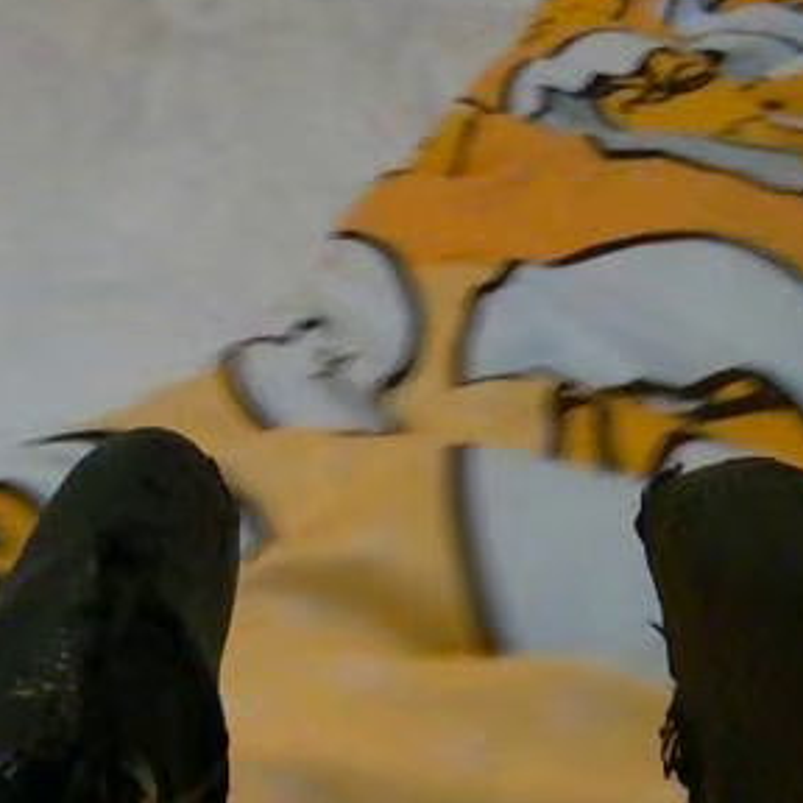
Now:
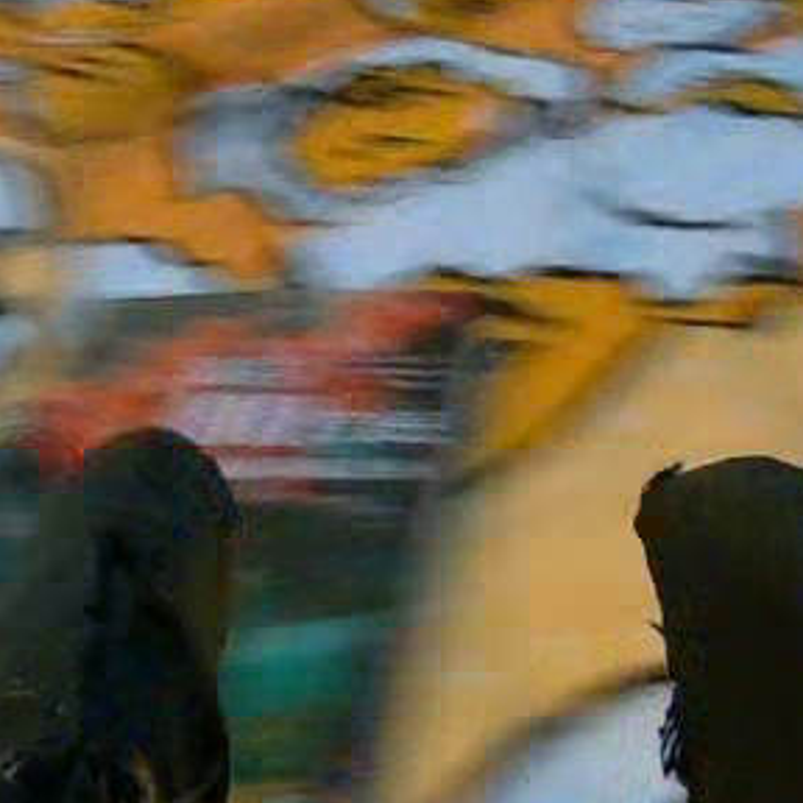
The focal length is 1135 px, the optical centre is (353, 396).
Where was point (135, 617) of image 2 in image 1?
on the gripper
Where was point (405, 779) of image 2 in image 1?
out of view
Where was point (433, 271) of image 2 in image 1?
out of view
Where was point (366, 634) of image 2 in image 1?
out of view
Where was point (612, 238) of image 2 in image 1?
out of view
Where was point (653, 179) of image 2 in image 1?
out of view
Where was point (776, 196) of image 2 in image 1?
out of view
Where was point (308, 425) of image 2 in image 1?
out of view
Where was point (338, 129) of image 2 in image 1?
out of view
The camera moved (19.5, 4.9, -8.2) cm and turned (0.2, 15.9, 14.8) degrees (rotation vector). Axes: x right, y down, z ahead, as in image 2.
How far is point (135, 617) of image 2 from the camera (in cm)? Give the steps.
Same point in image 1: it moves with the camera, so can't triangulate
Estimated depth ≈ 7.5 cm
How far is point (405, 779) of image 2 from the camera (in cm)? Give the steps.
Same point in image 1: out of view, so can't triangulate
Estimated depth ≈ 24.2 cm
